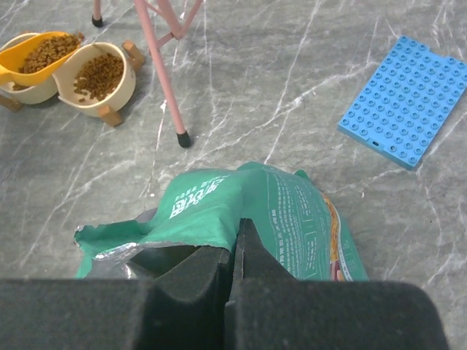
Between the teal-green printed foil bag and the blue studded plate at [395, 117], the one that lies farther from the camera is the blue studded plate.
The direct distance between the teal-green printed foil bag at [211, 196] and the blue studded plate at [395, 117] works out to 17.3in.
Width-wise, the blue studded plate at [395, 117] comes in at 5.0in.
